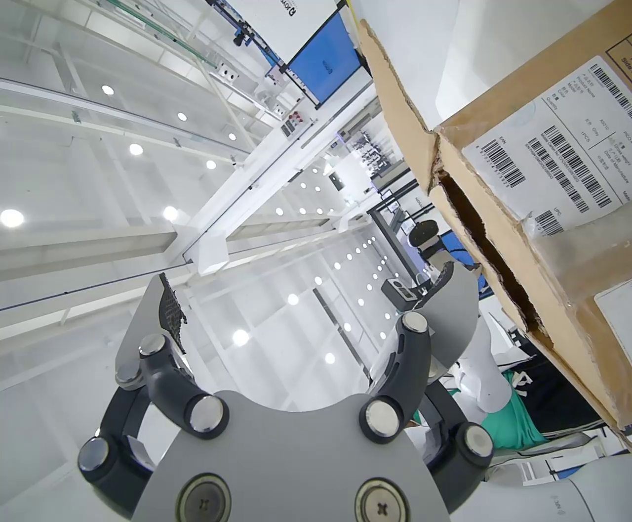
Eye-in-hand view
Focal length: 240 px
depth reading for the spot at (x=444, y=256)	17.2 in.
